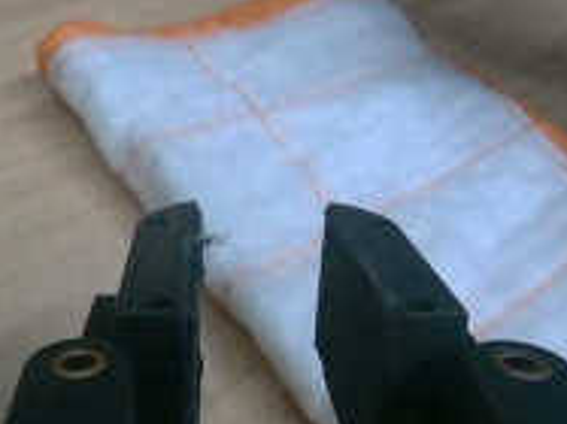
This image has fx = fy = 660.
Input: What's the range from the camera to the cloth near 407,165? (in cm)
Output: Roughly 20.9 cm
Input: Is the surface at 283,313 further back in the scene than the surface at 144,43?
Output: No
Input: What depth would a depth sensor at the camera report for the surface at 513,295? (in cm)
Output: Roughly 19.2 cm
